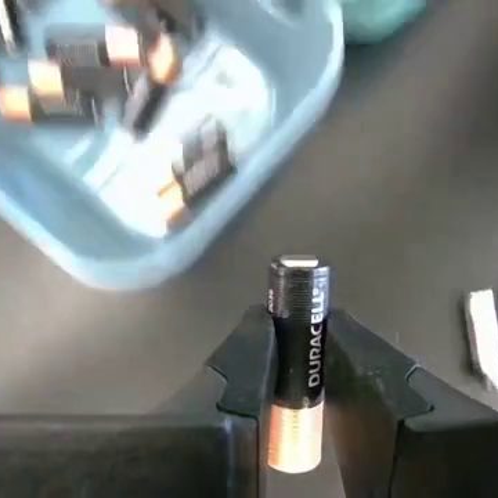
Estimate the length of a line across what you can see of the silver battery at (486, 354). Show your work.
True size ≈ 5.7 cm
Opposite edges: (478, 290), (491, 389)
Size in the image = √((491 - 478)² + (389 - 290)²) = 100 px
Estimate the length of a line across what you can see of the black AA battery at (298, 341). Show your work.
True size ≈ 3.3 cm
Opposite edges: (298, 256), (298, 408)
Size in the image = 408 - 256 = 152 px
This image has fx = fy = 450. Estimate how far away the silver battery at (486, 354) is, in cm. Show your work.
Depth = focal length · true size / size in the image = 450 · 5.7 / 100 = 25.6 cm
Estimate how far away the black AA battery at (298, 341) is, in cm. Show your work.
Depth = focal length · true size / size in the image = 450 · 3.3 / 152 = 9.8 cm
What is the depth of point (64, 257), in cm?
16.4
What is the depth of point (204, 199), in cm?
23.5
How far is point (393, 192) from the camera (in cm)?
25.0
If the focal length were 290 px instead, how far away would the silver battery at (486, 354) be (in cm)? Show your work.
Depth = focal length · true size / size in the image = 290 · 5.7 / 100 = 16.5 cm
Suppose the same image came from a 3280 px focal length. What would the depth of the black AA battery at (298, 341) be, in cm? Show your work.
Depth = focal length · true size / size in the image = 3280 · 3.3 / 152 = 71.2 cm
